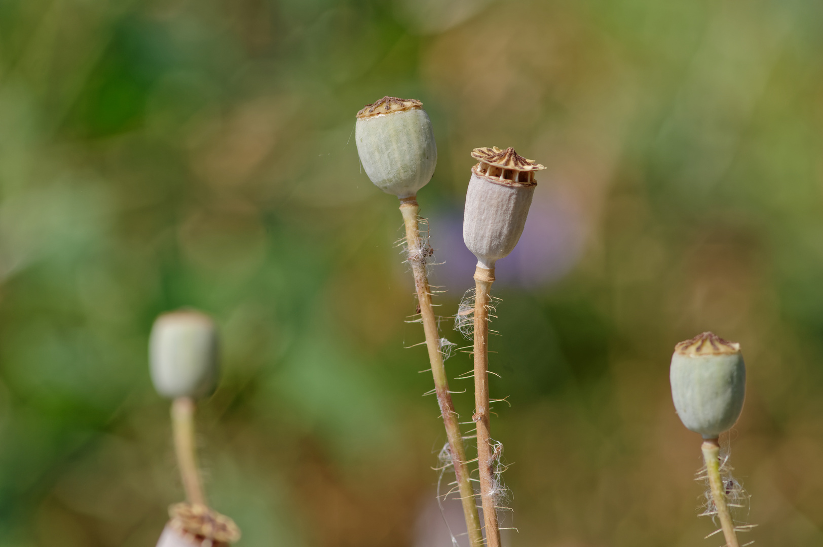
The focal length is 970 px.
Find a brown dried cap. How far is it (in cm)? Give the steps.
Position in the image: (203, 524)
Edges: (169, 511), (239, 537)
Apparent size = sqrt((239 - 169)**2 + (537 - 511)**2) = 75 px
True size ~ 1.0 cm
Depth = focal length * true size / apparent size = 970 * 1.0 / 75 = 12.9 cm
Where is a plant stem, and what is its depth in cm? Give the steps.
Position in the image: (482, 404)
Edges: (480, 268), (490, 544)
Apparent size = sqrt((490 - 480)**2 + (544 - 268)**2) = 276 px
True size ~ 3.3 cm
Depth = focal length * true size / apparent size = 970 * 3.3 / 276 = 11.6 cm
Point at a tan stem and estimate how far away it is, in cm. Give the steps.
Position in the image: (187, 448)
Edges: (179, 397), (194, 503)
Apparent size = sqrt((194 - 179)**2 + (503 - 397)**2) = 107 px
True size ~ 1.6 cm
Depth = focal length * true size / apparent size = 970 * 1.6 / 107 = 14.5 cm
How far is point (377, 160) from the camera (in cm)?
12.0
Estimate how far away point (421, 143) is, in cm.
12.0
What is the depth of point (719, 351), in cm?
12.0
